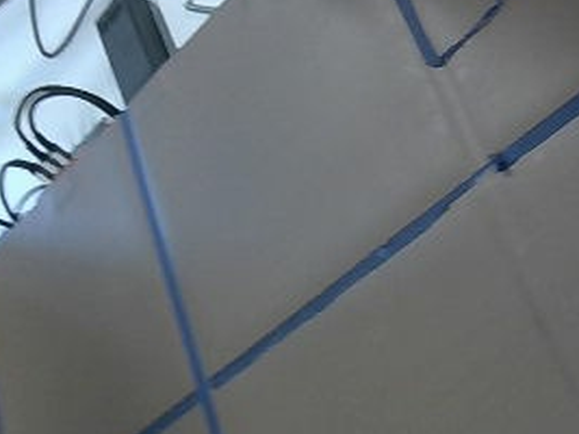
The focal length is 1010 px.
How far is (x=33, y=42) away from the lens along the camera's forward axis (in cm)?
102.6

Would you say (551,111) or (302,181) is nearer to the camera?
(551,111)

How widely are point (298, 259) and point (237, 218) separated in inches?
2.54

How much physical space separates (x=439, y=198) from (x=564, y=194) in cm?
7.5

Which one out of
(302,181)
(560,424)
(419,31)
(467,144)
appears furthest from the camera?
(302,181)

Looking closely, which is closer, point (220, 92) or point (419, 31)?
point (419, 31)

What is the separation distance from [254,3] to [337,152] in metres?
0.140

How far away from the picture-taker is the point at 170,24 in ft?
2.854

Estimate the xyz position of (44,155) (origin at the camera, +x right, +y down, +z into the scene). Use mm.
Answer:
(-218, -55, 901)

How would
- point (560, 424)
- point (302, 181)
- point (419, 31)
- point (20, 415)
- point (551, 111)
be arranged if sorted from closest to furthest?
point (560, 424), point (551, 111), point (419, 31), point (302, 181), point (20, 415)

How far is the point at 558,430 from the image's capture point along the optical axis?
47.4 cm

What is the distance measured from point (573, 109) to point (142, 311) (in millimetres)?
345

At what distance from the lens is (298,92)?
0.639 m

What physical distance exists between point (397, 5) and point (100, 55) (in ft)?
1.367

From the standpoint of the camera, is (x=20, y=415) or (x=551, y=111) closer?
(x=551, y=111)

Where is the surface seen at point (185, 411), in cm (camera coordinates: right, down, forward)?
(-6.9, 12.8, 66.2)

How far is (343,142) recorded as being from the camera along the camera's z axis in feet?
1.980

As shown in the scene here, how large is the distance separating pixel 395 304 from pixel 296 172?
0.118 meters

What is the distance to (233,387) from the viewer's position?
2.080ft

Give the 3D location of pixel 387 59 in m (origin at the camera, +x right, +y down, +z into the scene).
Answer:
(0.057, -0.092, 0.591)

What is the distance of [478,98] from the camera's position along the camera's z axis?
0.541m

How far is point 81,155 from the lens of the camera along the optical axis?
2.618 ft

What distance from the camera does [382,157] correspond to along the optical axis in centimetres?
58.1
